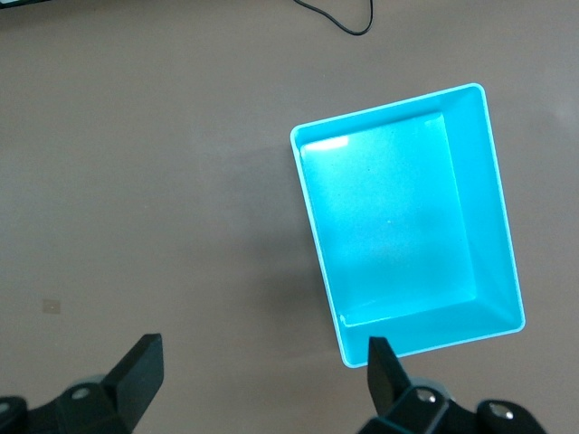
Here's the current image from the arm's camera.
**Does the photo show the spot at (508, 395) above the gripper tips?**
No.

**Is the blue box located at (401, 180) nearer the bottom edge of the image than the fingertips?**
No.

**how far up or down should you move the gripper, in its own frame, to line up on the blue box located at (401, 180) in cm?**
Move 7.4 cm up.

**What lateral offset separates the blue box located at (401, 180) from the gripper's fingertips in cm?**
Looks like 17.9 cm to the right.

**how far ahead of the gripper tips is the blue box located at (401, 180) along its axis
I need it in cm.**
Roughly 37.3 cm.

